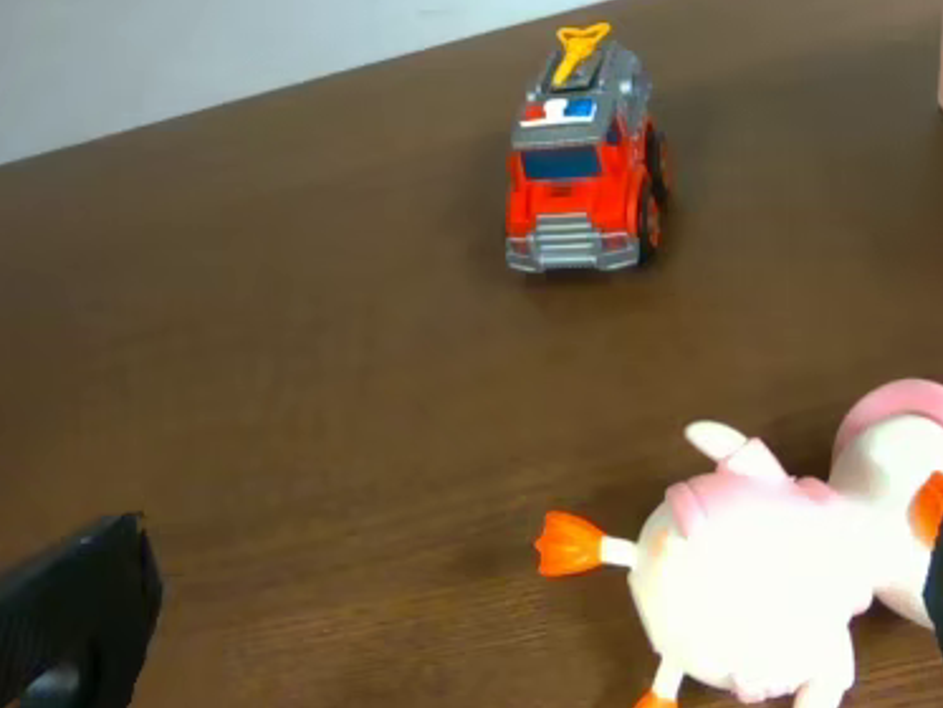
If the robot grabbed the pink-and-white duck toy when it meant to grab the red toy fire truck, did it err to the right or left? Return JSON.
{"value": "right"}
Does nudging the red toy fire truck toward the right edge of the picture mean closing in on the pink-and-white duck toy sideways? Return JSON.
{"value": "yes"}
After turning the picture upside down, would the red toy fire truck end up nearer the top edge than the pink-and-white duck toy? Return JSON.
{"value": "no"}
